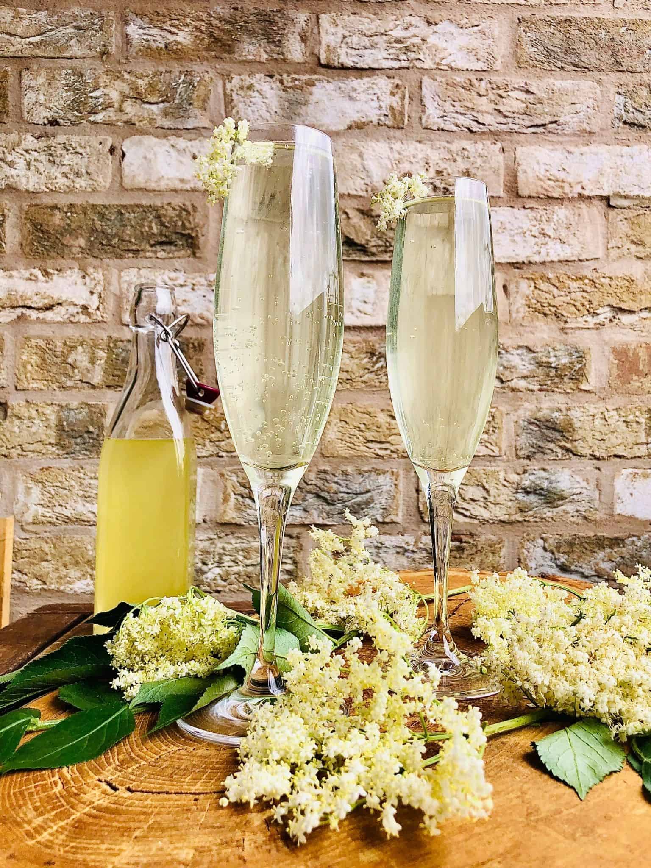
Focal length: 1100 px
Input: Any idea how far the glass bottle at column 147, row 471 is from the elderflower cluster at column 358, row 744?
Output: 0.33m
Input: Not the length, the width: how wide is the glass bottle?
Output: 0.06m
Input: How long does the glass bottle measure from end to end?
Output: 0.20m
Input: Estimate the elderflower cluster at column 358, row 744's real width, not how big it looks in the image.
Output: 0.09m
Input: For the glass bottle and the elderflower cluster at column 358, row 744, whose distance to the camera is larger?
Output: The glass bottle
